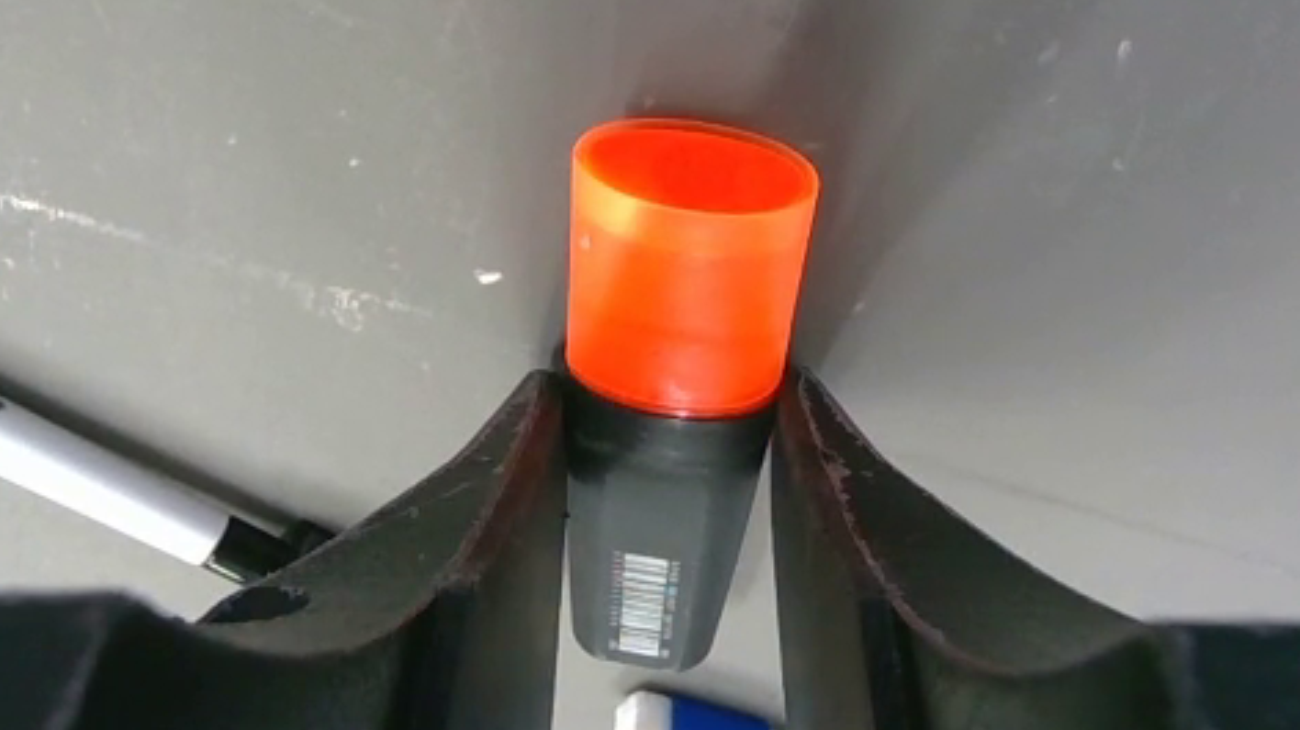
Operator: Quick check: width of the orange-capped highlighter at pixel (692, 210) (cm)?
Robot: approx. 2.5 centimeters
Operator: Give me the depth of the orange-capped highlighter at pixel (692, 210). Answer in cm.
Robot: approx. 11.1 centimeters
